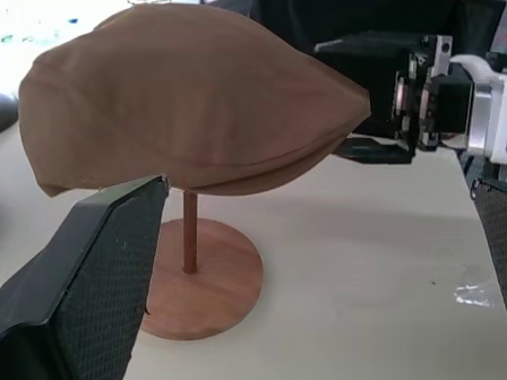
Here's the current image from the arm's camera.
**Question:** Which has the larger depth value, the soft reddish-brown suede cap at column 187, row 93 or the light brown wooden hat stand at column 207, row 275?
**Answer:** light brown wooden hat stand

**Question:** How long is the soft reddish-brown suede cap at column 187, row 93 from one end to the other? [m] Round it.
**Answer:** 0.20

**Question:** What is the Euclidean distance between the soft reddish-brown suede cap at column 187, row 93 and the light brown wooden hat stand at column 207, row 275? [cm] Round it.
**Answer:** 22

